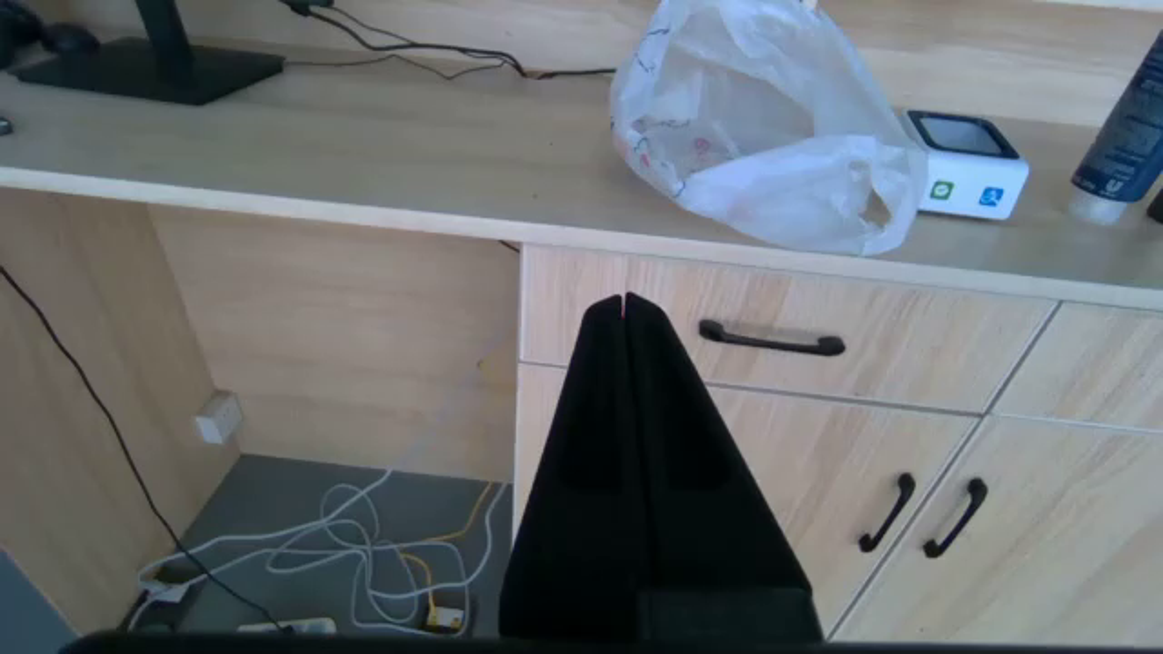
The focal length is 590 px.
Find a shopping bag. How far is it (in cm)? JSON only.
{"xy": [773, 118], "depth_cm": 65.9}
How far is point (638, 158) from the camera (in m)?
0.49
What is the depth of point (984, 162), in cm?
55.9
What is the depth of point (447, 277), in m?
1.14
